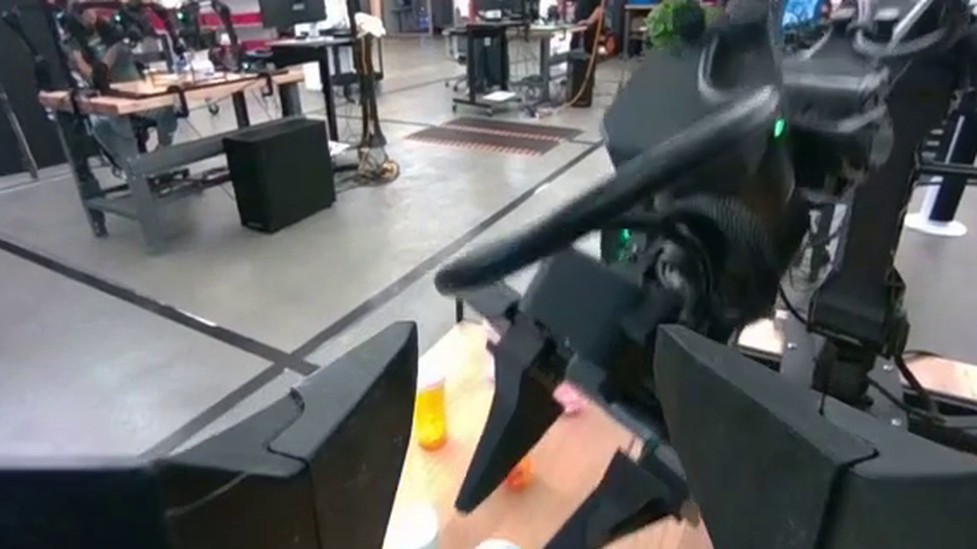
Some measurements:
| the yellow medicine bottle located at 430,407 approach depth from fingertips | 23.0 cm |
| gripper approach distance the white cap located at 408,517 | 11.8 cm |
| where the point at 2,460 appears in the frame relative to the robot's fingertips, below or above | Below |
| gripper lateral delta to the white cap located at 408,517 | Left 5.5 cm |
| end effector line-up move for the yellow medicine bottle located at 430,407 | Left 5.7 cm, down 17.6 cm |
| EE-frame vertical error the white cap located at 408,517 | Down 16.2 cm |
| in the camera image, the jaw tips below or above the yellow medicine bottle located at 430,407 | Above |
